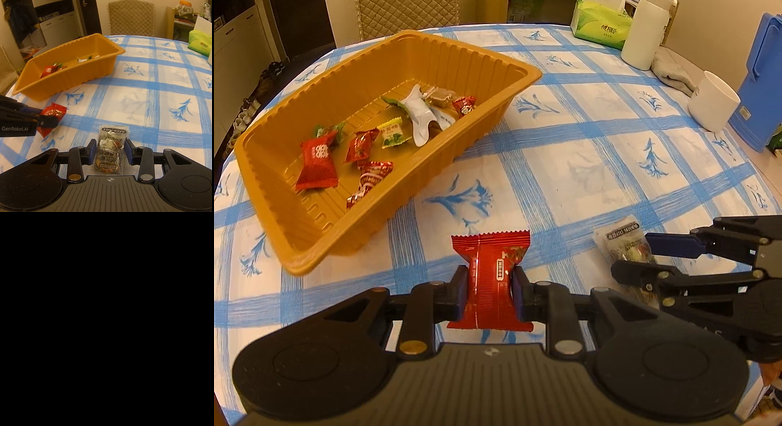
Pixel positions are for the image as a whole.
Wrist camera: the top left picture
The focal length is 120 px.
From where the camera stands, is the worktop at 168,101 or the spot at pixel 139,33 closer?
worktop at 168,101

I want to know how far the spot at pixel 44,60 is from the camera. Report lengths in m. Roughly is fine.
0.36

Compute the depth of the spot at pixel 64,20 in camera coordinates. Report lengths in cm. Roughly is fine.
207

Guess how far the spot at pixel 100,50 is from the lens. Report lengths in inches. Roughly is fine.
14

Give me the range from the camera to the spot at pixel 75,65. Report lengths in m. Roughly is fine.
0.23

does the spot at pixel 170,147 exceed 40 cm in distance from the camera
no

